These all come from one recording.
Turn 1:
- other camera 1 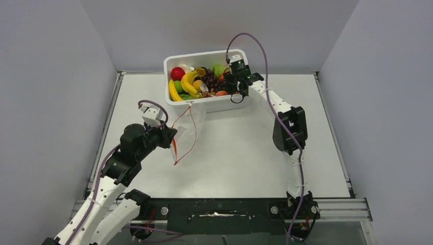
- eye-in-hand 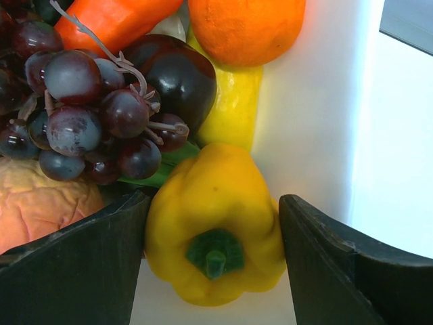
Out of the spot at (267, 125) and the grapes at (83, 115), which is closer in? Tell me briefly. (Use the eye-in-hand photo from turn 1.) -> That would be the grapes at (83, 115).
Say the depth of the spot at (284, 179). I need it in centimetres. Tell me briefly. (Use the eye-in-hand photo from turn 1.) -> I'd estimate 18.9 cm.
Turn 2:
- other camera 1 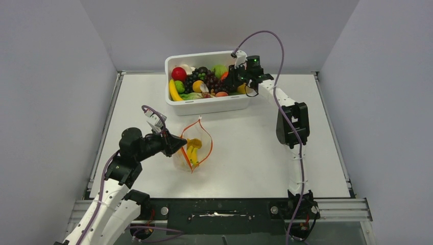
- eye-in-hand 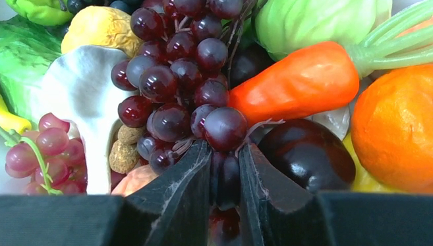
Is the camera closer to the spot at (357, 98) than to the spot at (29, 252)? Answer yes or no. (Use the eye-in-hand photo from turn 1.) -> no
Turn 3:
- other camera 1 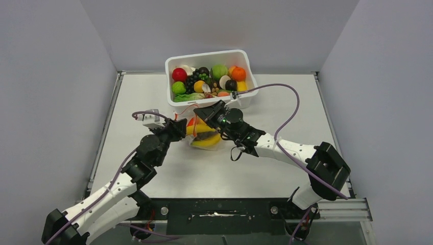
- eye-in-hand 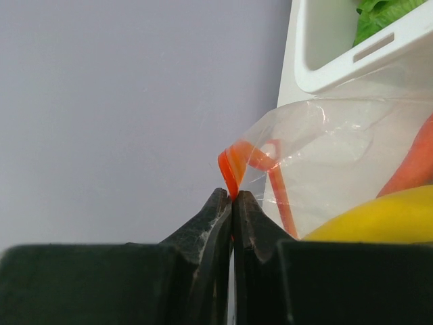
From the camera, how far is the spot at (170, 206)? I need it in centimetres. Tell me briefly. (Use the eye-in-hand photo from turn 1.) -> About 12.2 cm from the camera.
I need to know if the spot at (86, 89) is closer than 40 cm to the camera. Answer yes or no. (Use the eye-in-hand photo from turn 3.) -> no
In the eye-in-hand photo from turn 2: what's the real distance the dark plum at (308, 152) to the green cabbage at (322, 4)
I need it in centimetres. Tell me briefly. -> ~9.0 cm
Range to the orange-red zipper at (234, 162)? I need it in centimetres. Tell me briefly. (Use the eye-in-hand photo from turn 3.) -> It's roughly 13.7 cm from the lens.
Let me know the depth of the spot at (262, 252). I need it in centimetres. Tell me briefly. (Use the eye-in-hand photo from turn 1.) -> Close to 12.5 cm.
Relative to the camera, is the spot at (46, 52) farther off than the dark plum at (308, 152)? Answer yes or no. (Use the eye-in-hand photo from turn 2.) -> yes
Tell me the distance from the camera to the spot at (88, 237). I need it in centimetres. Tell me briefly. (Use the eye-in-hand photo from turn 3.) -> Its depth is about 59.5 cm.
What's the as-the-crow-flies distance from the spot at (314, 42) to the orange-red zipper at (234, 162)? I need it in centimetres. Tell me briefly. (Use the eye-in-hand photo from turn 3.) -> My estimate is 23.1 cm.
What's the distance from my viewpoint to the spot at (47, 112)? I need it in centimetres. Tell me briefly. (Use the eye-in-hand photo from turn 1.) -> That's 11.7 cm.
